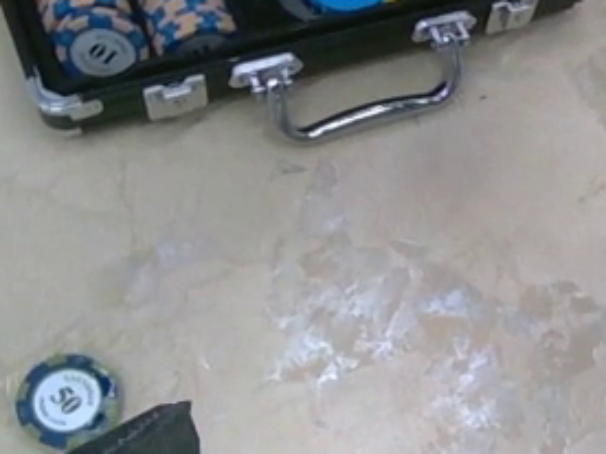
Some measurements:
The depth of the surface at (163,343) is 0.450 metres.
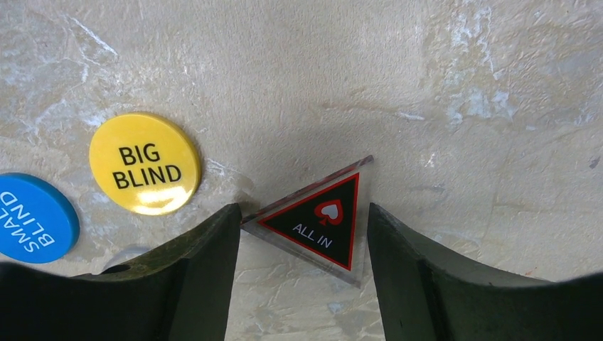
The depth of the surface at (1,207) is 0.150 metres.
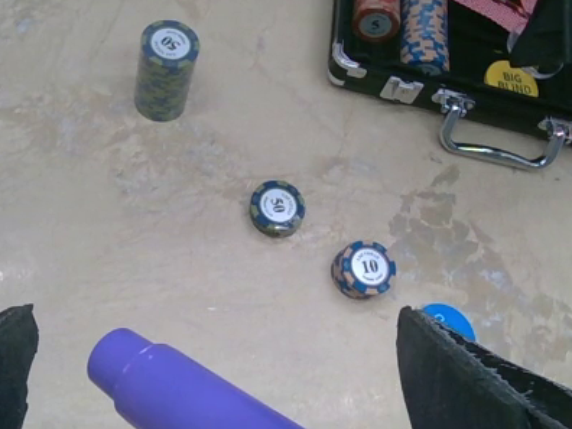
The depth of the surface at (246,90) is 0.496 metres.
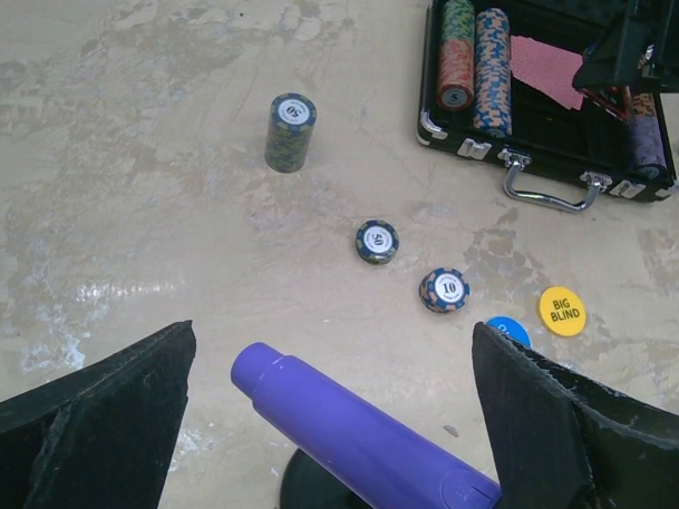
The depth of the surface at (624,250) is 0.506 metres.
